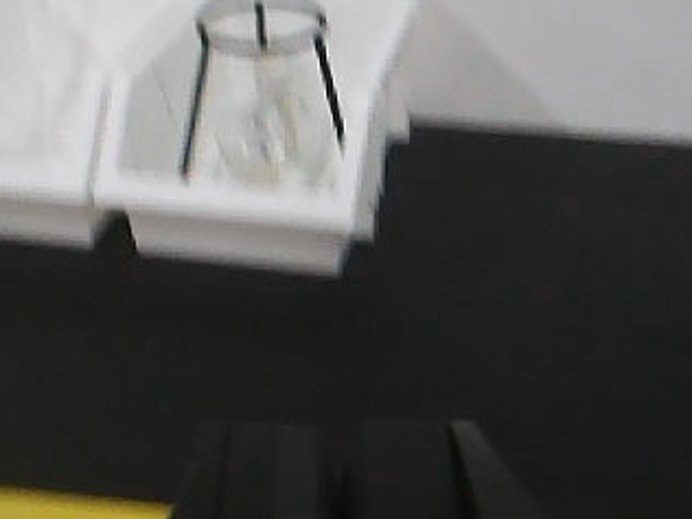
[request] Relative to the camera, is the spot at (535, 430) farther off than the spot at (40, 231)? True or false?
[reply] false
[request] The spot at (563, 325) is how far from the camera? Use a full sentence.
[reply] From where the picture was taken, the spot at (563, 325) is about 611 mm away.
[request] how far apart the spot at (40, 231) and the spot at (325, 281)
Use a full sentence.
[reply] Measured point to point, the spot at (40, 231) and the spot at (325, 281) are 184 mm apart.
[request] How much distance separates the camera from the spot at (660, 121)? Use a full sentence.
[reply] The spot at (660, 121) is at a depth of 780 mm.
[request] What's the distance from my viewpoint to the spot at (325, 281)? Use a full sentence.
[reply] Relative to the camera, the spot at (325, 281) sits at a depth of 645 mm.
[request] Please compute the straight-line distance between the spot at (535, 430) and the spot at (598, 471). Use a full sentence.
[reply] In the real scene, the spot at (535, 430) and the spot at (598, 471) are separated by 37 mm, point to point.
